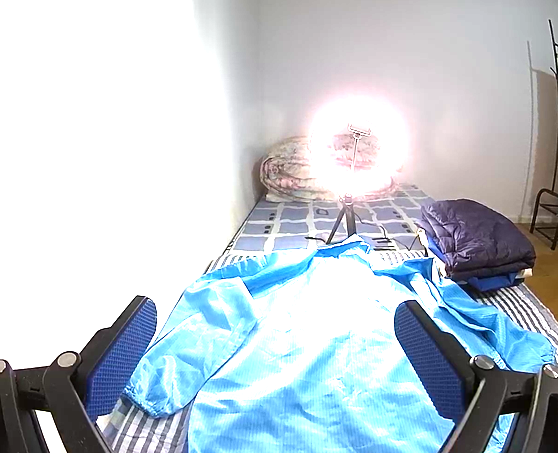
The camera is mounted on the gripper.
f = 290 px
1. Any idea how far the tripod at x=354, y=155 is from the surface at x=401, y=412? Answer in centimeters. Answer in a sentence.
I'd say 70.0 centimeters.
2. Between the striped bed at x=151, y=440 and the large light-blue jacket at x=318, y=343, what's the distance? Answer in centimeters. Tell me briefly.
Just about 36.0 centimeters.
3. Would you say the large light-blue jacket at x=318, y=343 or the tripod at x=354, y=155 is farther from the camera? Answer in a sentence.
The tripod is further.
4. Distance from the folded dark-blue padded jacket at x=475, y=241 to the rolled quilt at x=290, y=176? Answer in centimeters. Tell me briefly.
Close to 101.4 centimeters.
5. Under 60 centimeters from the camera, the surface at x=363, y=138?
Nope
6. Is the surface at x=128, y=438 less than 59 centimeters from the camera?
Yep
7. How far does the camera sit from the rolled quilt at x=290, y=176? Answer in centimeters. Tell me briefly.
147.1 centimeters from the camera.
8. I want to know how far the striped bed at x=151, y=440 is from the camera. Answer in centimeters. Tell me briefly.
33.1 centimeters from the camera.
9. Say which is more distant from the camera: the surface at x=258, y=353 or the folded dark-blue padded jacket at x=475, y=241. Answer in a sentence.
The folded dark-blue padded jacket at x=475, y=241 is deeper.
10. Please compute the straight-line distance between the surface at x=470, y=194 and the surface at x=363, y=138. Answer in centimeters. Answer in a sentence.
I'd say 166.9 centimeters.
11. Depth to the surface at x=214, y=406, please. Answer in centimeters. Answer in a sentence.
I'd estimate 40.6 centimeters.
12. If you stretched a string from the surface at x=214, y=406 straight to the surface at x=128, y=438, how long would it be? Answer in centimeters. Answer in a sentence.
They're about 16.4 centimeters apart.
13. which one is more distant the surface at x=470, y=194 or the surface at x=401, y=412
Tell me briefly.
The surface at x=470, y=194, I'd say.
